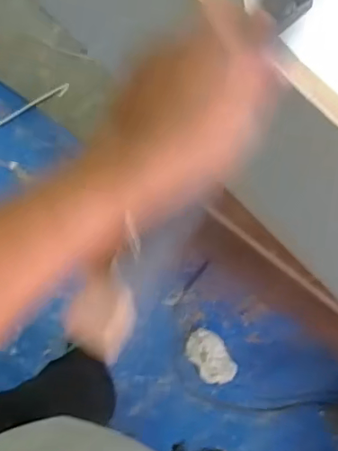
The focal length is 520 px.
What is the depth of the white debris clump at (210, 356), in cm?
142.4
